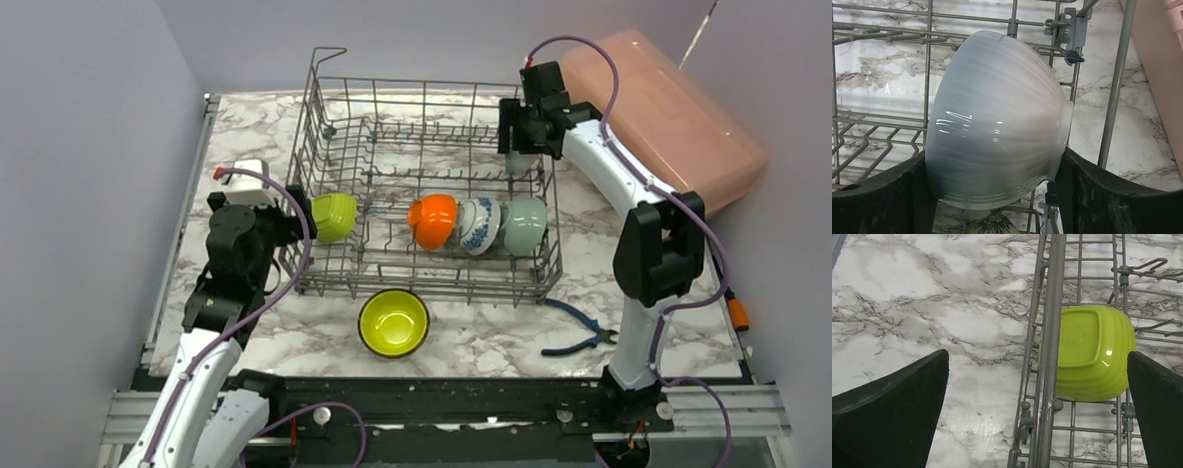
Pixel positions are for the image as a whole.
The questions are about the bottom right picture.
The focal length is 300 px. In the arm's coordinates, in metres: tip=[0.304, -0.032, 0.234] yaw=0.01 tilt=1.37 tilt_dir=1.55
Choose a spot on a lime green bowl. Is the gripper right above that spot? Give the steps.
Lime green bowl: pixel (1090, 356)
Spot straight below the gripper: (1023, 427)
Error right in the image ≈ 0.056 m
Error up in the image ≈ 0.046 m
Image right, in the arm's axes = (cos(yaw), sin(yaw)) = (cos(0.01), sin(0.01)) = (1.000, 0.010)
Image up, in the arm's axes = (-sin(yaw), cos(yaw)) = (-0.010, 1.000)
Move = error right * image right + error up * image up = 0.056 * (1.000, 0.010) + 0.046 * (-0.010, 1.000) = (0.056, 0.047) m
New position = tip + move = (0.304, -0.032) + (0.056, 0.047) = (0.360, 0.015) m
Distance to move = sqrt(0.056^2 + 0.047^2) = 0.073 m
Lined up (within 0.02 m)? 0.073 >= 0.02, so no
